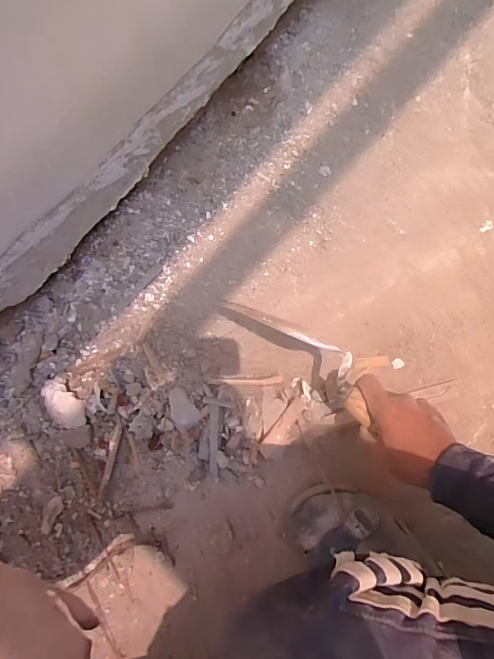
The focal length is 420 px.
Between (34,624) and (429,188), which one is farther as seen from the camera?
(429,188)

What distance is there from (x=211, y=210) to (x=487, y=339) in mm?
435

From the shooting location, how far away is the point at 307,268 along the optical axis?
61.6 centimetres

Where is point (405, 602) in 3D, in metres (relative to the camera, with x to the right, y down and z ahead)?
(0.081, 0.138, 0.215)

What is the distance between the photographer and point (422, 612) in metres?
0.209

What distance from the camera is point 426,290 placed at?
1.972ft

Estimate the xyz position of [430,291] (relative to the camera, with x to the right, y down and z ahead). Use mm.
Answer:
(260, -54, 600)

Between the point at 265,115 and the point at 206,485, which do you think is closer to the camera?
the point at 206,485

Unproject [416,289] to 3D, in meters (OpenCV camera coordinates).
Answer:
(0.240, -0.057, 0.602)

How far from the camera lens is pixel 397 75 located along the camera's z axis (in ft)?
2.125

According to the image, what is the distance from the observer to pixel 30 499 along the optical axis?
59.3 centimetres

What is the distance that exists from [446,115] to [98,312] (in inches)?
23.35

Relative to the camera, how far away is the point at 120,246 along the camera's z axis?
25.25 inches

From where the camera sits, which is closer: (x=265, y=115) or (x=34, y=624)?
(x=34, y=624)

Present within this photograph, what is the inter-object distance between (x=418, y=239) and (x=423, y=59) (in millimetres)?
286

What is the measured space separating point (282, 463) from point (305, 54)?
0.618 metres

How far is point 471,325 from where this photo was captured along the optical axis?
59.2 centimetres

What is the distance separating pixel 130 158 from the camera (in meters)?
0.538

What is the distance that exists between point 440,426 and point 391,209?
331 mm

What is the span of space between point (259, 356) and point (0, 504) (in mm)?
419

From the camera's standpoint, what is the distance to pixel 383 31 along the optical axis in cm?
65.6

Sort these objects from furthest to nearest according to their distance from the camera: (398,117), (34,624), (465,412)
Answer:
(398,117) → (465,412) → (34,624)

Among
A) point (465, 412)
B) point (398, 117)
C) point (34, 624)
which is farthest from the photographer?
point (398, 117)
